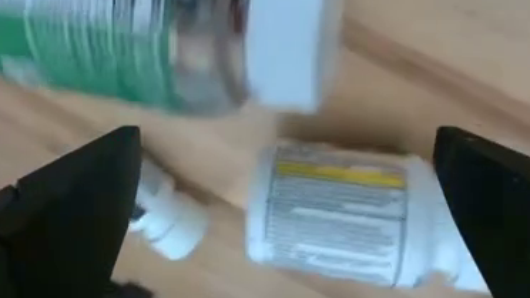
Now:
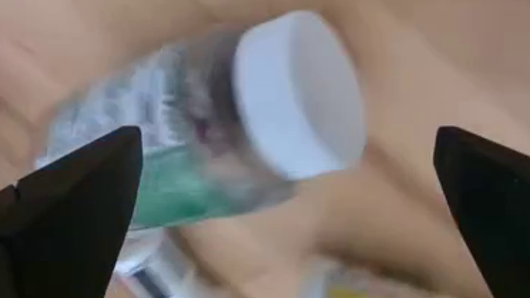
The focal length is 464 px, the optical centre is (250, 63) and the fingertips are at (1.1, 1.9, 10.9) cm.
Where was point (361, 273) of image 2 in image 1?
[317, 147]
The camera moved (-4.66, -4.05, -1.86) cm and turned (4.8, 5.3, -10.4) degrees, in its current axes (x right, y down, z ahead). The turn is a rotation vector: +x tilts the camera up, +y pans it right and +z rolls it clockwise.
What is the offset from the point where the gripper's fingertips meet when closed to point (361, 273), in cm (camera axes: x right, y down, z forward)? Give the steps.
Match in image 1: (317, 147)
Lens distortion: small
Corrected for the turn = (317, 147) rotated by (-4.8, -5.3, 10.4) degrees = (255, 194)
Parallax in x = 255 − 361 = -106 px
Pixels from centre = 255 − 250 = 5 px
Depth = (focal length × move right − pixels from centre × move ahead) ÷ parallax = (464 × (-4.66) − 5 × (-1.86)) ÷ (-106) = (-2162.24 − (-9.3)) ÷ (-106) = -2152.94 ÷ (-106) = 20.3 cm
Right of the camera = (x − centre x) × depth ÷ focal length = (361 − 250) × 20.3 ÷ 464 = 4.9 cm
Down from the camera = (y − centre y) × depth ÷ focal length = (273 − 63) × 20.3 ÷ 464 = 9.2 cm
From the fingertips = (right, down, depth) − fingertips = (4.9, 9.2, 20.3) − (1.1, 1.9, 10.9) = (3.8, 7.3, 9.4) cm
Would closing now pinch that exact spot? no
